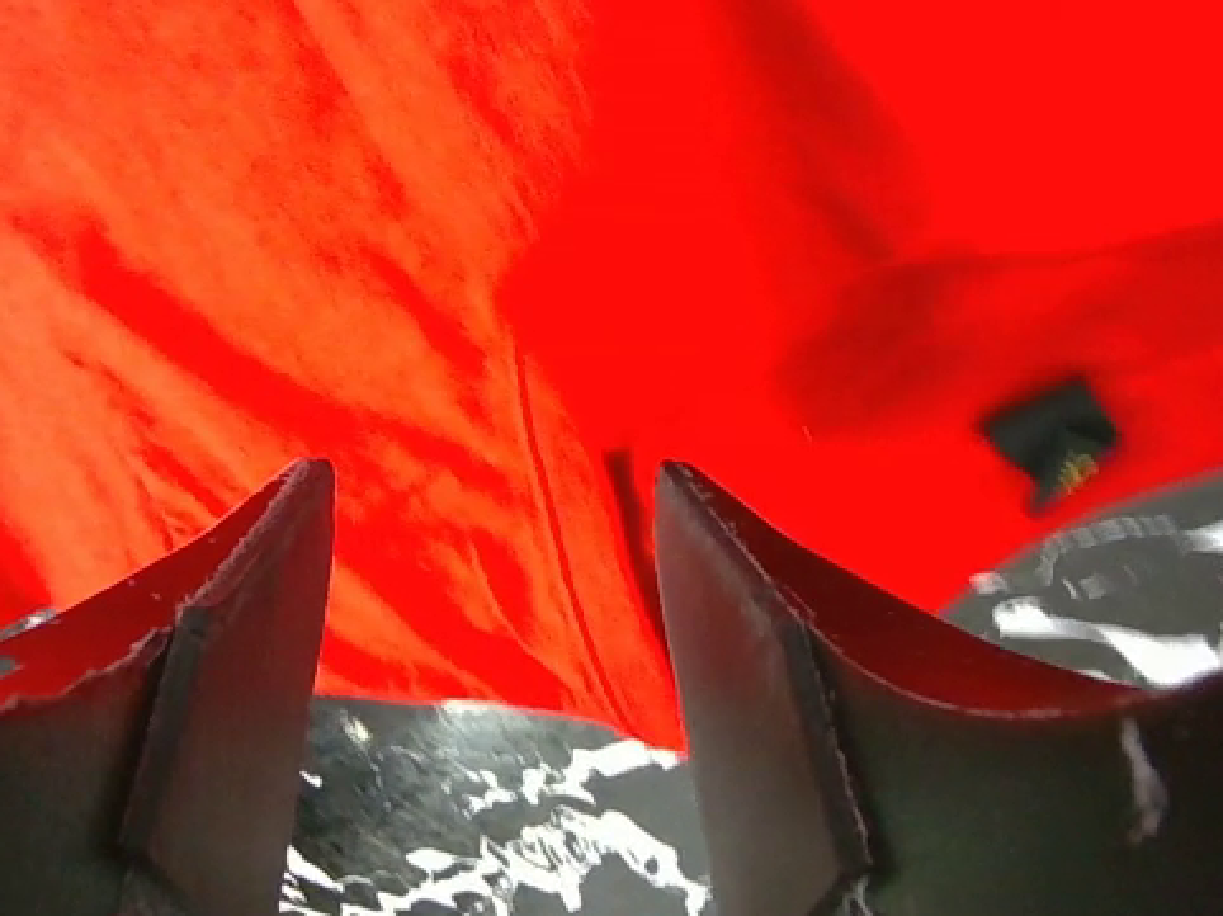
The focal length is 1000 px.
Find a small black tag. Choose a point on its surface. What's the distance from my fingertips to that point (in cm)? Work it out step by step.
Where the fingertips would meet: at (490, 485), depth ≈ 14.9 cm
Small black tag: at (1051, 435), depth ≈ 14.9 cm
Forward = object depth - fingertip depth = 14.9 - 14.9 = 0.0 cm
Right of the fingertips ≈ 8.5 cm
Down from the fingertips ≈ -0.7 cm
Straight-line distance = √(forward² + right² + down²) = √(0.0² + 8.5² + (-0.7)²) = 8.5 cm
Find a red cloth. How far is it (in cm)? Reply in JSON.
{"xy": [493, 498], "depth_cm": 20.4}
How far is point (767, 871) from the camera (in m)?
0.089
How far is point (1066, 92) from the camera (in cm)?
13.2
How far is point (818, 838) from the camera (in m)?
0.075
